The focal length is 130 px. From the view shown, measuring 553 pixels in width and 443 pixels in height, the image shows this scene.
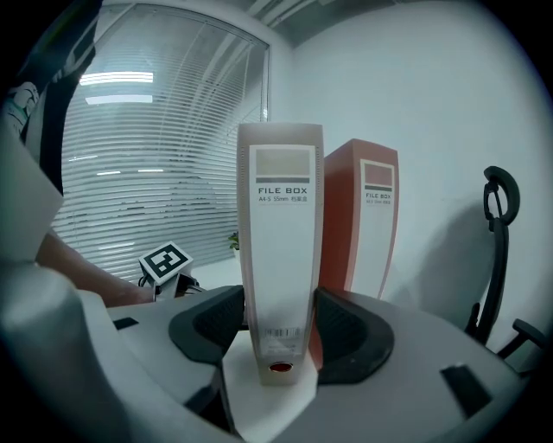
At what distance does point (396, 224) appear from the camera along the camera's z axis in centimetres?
10.2

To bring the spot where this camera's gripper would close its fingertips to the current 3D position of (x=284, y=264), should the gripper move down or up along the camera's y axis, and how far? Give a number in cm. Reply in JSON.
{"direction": "up", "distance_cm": 2.6}

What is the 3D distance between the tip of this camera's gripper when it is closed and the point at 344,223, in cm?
8.5

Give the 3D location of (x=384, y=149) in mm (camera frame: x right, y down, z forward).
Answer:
(96, -66, 90)

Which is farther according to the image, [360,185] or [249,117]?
[249,117]

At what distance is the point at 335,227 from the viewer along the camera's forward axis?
12.4cm

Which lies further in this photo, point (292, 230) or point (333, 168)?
point (333, 168)

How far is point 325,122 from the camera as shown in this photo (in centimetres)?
69.1

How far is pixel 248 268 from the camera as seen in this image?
0.082 metres

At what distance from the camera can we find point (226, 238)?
24.95 inches

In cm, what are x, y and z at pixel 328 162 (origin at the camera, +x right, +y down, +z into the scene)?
(5.7, -6.8, 13.4)

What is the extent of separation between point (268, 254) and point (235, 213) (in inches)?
24.61

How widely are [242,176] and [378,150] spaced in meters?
0.116

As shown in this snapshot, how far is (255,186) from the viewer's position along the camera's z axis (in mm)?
74

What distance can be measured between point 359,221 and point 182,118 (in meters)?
0.739

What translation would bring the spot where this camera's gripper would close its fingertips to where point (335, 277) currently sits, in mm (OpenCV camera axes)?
(68, 5, 19)

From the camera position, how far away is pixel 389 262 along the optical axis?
108 millimetres

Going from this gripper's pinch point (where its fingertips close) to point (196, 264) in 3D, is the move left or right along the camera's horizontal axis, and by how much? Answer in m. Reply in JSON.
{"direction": "left", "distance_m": 0.366}

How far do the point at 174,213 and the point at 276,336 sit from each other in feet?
1.902

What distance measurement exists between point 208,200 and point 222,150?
262 millimetres

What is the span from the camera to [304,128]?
0.070m

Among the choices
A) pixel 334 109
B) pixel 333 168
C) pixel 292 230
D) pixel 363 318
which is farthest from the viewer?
pixel 334 109

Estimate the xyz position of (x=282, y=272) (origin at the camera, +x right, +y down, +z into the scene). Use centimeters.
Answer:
(0.3, 3.3, 8.3)

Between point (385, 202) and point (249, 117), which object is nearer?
point (385, 202)

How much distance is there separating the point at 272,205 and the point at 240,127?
5.3 cm

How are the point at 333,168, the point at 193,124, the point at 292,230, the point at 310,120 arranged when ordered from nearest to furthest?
the point at 292,230
the point at 333,168
the point at 193,124
the point at 310,120

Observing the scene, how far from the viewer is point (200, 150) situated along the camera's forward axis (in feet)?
1.645
